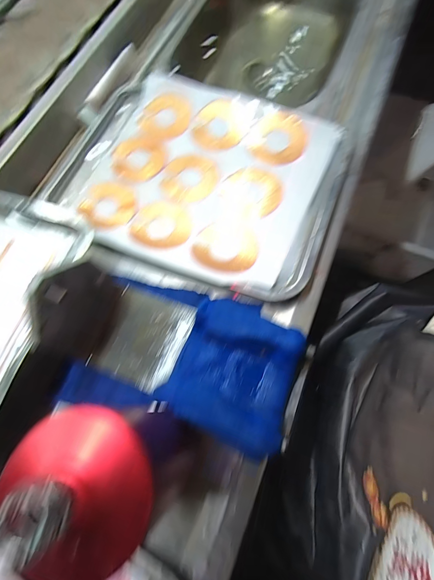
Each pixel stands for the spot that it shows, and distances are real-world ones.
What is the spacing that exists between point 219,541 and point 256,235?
0.328m

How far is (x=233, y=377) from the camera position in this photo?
29.9 centimetres

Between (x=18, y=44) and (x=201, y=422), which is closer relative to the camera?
(x=201, y=422)

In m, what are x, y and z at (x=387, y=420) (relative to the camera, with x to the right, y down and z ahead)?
(0.139, 0.106, 0.242)

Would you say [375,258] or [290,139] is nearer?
[290,139]

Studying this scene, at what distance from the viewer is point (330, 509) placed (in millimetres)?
290

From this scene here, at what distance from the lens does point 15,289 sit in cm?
34.7

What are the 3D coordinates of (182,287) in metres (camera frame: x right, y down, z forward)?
(-0.044, -0.003, 0.379)

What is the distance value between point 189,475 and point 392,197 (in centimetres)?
85.0

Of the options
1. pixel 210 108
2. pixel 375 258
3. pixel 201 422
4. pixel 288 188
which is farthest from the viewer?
pixel 375 258

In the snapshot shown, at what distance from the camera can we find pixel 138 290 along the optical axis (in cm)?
36.6

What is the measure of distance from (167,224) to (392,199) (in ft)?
2.322

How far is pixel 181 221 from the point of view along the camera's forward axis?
406 millimetres

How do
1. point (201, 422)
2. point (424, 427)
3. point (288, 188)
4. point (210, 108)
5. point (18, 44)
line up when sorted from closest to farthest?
point (424, 427) < point (201, 422) < point (288, 188) < point (210, 108) < point (18, 44)

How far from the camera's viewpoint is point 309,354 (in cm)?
29.9

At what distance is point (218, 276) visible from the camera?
34.8 cm

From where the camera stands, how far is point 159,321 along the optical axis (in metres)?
0.348

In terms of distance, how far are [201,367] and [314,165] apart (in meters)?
0.313

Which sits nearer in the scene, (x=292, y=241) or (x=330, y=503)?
(x=330, y=503)

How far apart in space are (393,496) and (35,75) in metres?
0.733

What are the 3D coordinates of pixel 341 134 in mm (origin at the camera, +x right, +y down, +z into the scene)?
(173, -216, 414)

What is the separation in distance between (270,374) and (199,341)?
0.259 ft

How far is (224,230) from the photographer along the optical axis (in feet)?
1.293
